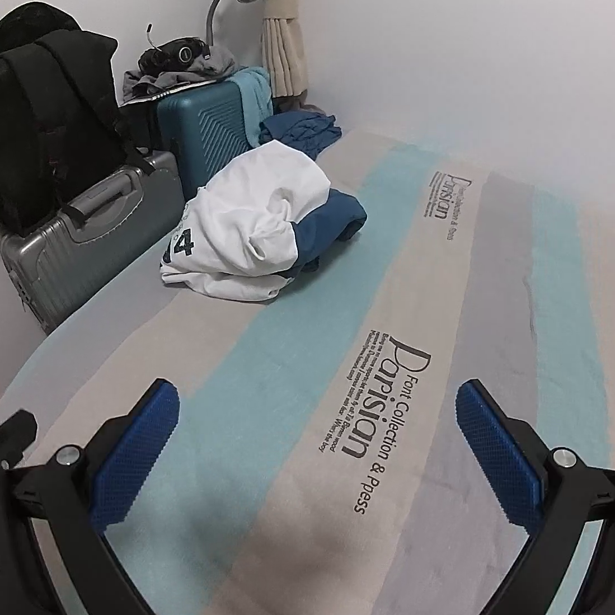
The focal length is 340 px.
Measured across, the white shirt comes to 32cm.
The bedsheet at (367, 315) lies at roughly 56cm from the camera.
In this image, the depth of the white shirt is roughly 52cm.
